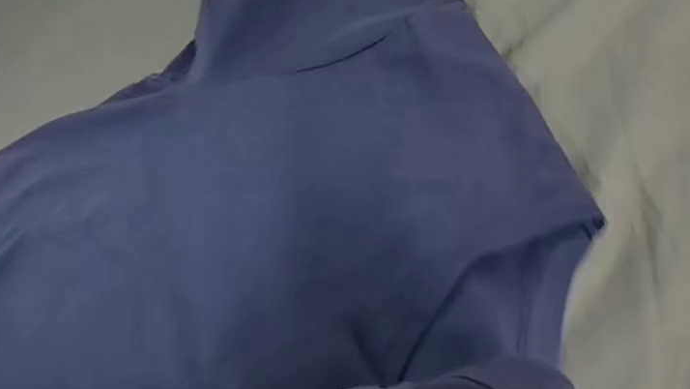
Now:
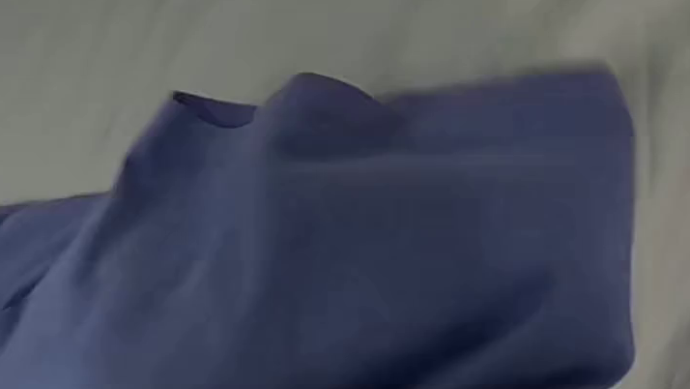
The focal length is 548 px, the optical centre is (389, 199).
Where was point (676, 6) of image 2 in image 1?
[677, 376]
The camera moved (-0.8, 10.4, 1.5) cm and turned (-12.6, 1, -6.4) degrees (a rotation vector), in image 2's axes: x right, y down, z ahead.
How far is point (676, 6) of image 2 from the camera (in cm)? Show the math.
Match in image 1: (677, 376)
Lens distortion: too large to triangulate
Depth by eye: about 17.2 cm
